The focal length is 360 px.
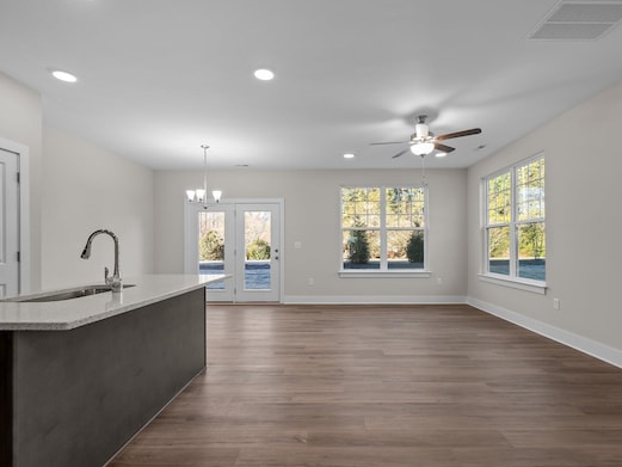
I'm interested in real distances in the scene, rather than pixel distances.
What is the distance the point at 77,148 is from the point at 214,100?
8.19 feet

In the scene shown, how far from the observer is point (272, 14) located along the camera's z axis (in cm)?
236

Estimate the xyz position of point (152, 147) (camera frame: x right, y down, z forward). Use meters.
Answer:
(-2.33, -1.26, 5.47)

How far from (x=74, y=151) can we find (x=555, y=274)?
626 cm

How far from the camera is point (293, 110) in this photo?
13.0 feet

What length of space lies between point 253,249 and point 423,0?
5.45 meters

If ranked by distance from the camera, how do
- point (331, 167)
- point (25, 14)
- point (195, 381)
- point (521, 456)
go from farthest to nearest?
point (331, 167), point (195, 381), point (25, 14), point (521, 456)

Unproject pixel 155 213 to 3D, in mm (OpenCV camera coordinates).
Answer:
(-2969, -387, 7110)

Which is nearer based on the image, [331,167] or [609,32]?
[609,32]

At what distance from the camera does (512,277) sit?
525 cm

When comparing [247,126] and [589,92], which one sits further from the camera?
[247,126]

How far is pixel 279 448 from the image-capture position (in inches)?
79.3

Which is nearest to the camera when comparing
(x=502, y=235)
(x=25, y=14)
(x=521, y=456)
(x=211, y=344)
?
(x=521, y=456)

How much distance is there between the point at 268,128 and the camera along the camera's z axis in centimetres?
457

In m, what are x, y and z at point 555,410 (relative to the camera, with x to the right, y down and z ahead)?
(1.67, 1.21, 2.40)

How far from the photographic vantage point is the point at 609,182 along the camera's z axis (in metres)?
3.39

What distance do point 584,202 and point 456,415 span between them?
110 inches

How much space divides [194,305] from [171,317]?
42cm

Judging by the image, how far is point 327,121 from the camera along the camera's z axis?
4.28 m

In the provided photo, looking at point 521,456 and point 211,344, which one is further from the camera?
point 211,344

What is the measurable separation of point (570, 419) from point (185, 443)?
2.39m

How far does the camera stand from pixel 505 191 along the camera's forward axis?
5.54m

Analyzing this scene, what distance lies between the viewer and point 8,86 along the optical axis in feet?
10.8
